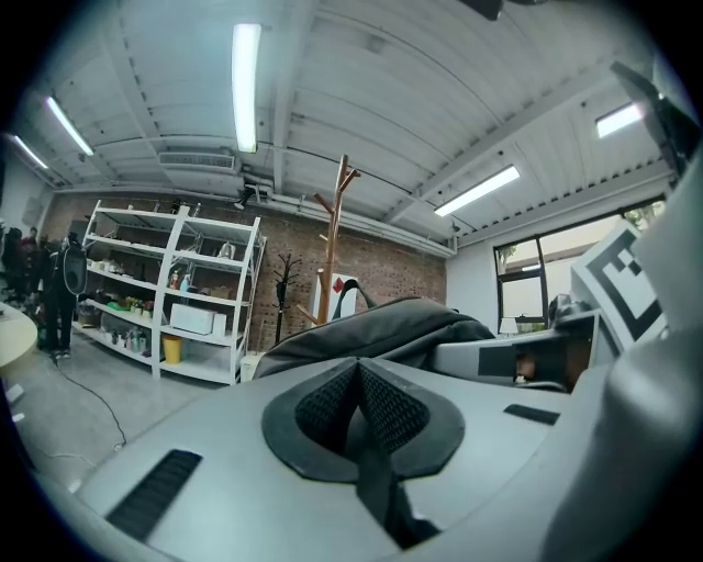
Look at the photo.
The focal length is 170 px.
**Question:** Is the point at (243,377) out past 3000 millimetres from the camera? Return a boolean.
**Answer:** False

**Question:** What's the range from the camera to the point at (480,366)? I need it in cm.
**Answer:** 9.0

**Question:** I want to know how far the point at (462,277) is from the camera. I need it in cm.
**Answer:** 320.6

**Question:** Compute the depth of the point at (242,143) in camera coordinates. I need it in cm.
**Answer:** 111.6

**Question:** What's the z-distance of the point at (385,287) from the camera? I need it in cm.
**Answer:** 288.0

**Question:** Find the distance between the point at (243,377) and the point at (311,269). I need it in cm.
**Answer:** 164.2

